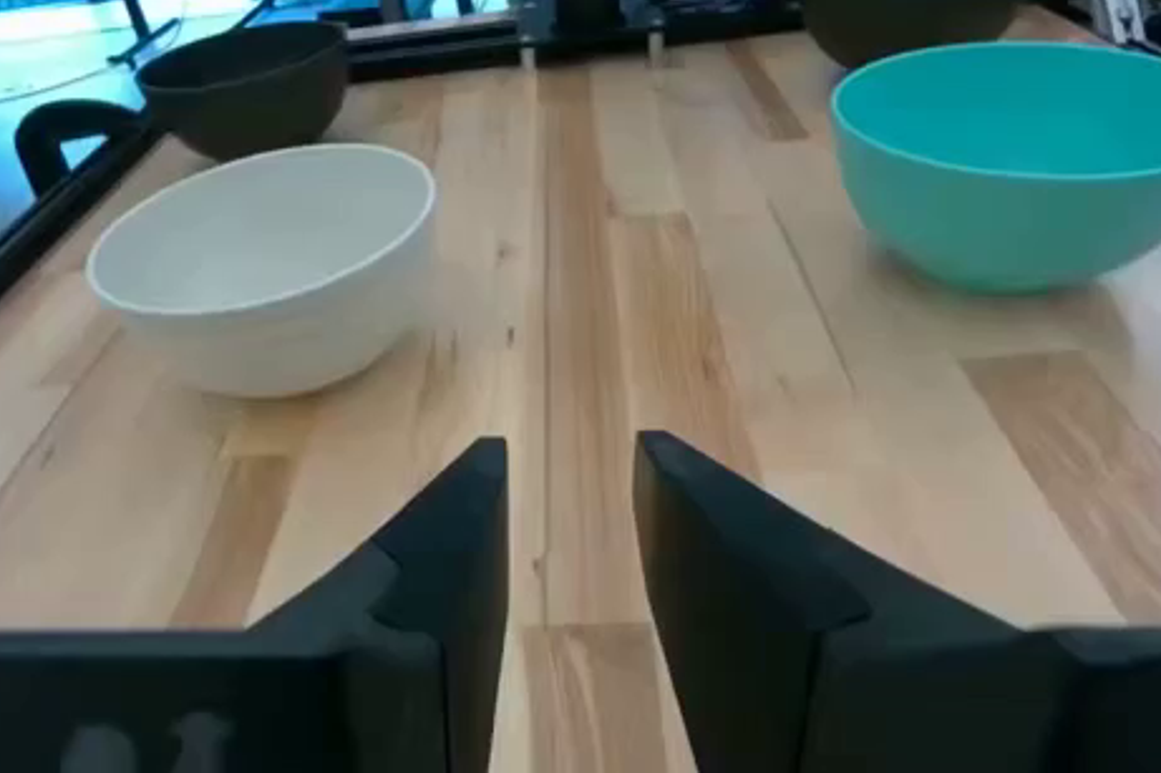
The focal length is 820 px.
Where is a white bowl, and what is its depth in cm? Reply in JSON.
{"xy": [258, 270], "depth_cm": 40.6}
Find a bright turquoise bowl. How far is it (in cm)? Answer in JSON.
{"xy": [1033, 154], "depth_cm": 38.9}
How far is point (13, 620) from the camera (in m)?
0.28
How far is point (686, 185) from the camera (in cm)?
48.0
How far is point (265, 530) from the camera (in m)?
0.30
